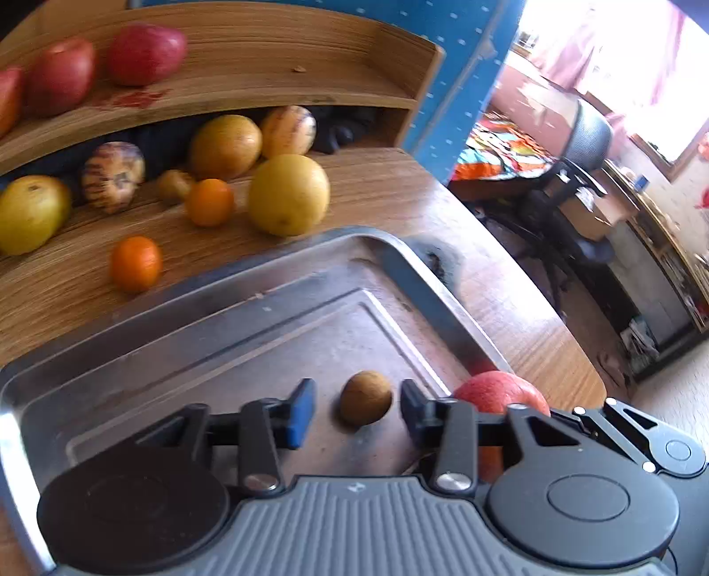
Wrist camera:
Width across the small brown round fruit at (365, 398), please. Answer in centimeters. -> 2.6cm
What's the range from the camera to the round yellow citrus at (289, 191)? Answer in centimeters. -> 19.5cm
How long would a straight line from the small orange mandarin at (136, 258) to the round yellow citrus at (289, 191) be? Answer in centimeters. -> 10.2cm
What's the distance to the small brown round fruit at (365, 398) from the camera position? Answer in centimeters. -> 15.8cm
